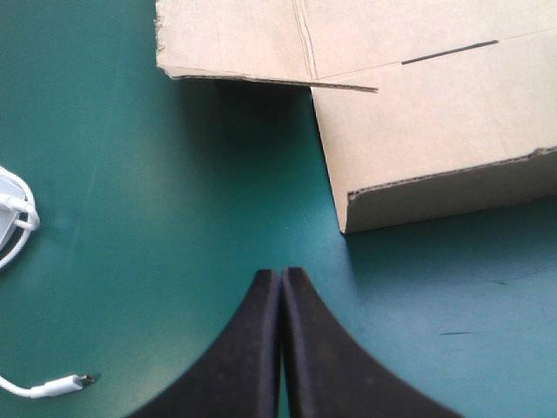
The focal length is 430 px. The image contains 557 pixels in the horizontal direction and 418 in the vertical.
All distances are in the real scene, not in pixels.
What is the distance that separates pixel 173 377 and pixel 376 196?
142 millimetres

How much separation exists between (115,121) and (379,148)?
0.181 metres

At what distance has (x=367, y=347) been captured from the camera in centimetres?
21.6

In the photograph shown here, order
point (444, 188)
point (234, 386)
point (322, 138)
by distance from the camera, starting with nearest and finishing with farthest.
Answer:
point (234, 386) → point (444, 188) → point (322, 138)

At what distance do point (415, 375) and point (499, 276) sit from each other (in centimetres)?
6.5

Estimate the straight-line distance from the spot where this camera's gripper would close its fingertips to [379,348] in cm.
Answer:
11.8

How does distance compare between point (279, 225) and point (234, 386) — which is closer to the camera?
point (234, 386)

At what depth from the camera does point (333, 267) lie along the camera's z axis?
0.234m

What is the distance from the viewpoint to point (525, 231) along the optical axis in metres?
0.224

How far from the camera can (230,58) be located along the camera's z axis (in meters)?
0.266

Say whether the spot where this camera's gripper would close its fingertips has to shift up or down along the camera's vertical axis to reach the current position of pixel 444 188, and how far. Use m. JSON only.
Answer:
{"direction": "up", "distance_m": 0.031}

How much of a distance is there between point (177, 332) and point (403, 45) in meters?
0.223

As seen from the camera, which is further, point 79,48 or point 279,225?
point 79,48

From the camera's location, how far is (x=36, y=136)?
0.310 meters

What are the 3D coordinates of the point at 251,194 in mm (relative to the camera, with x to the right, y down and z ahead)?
(-14, 4, 260)

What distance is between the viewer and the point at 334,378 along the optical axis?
6.8cm

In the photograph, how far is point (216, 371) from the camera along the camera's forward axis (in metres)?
0.071

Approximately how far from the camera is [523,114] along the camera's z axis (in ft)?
0.810

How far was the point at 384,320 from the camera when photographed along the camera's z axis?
0.720 feet

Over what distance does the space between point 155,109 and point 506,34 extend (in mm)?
232

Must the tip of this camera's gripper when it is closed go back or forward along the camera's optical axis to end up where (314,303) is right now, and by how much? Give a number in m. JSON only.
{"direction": "back", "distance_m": 0.025}

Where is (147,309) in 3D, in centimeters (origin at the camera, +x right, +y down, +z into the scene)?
(-7.2, 6.9, 24.5)

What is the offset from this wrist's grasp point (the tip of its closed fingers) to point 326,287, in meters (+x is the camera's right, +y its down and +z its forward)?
(0.026, 0.022, 0.111)

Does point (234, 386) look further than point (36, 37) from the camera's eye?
No

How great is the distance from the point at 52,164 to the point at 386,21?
0.247 m

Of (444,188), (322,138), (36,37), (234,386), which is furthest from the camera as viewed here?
(36,37)

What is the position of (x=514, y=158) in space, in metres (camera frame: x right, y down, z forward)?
(0.102, -0.012, 0.184)
